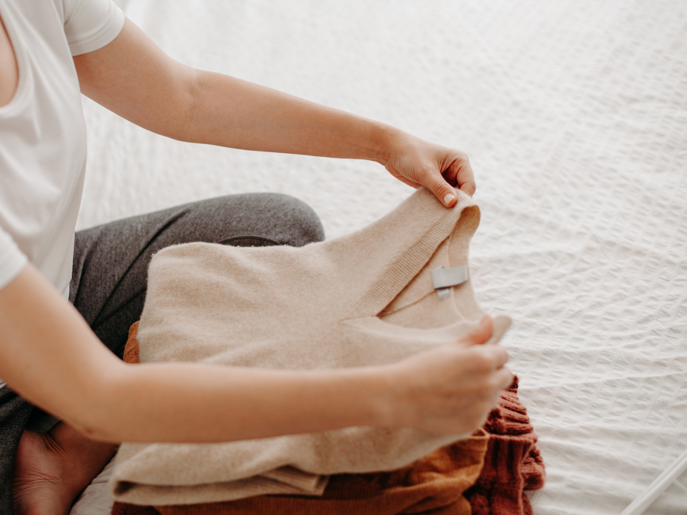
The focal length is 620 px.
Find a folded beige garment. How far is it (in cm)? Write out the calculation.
Pixel: (302, 334)
Edges: (109, 486), (479, 216)
Apparent size = sqrt((479 - 109)^2 + (486 - 216)^2) = 458 px
Actual size ≈ 43.0 cm
Depth = focal length * actual size / apparent size = 620 * 43.0 / 458 = 58.2 cm
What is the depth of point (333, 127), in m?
0.734
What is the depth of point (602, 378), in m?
0.675
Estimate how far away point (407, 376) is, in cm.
43.7
